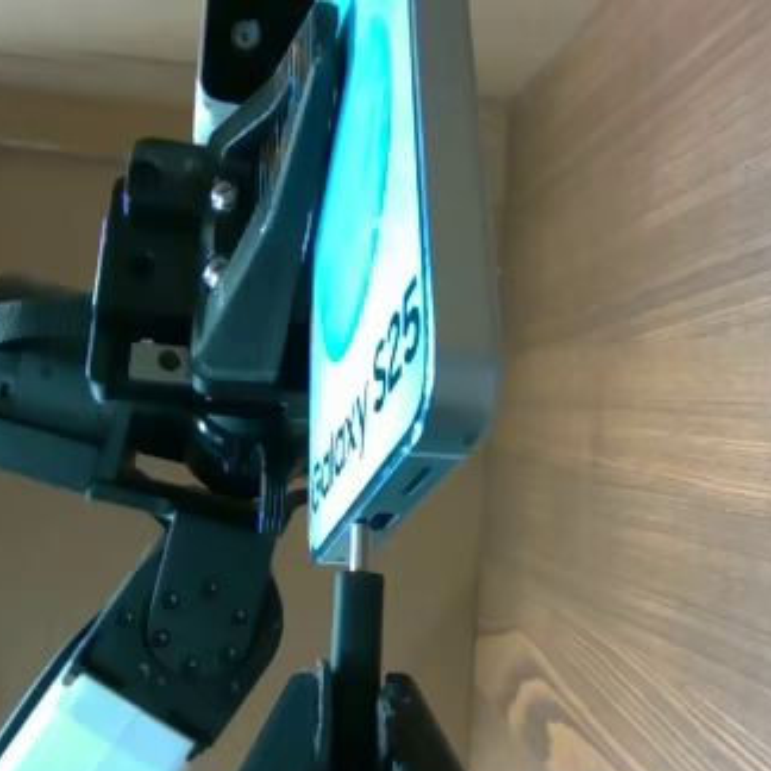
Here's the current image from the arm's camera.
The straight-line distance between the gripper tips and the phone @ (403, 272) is 5.3 centimeters.
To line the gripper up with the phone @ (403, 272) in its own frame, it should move 0.5 centimeters to the right and 5.1 centimeters up.
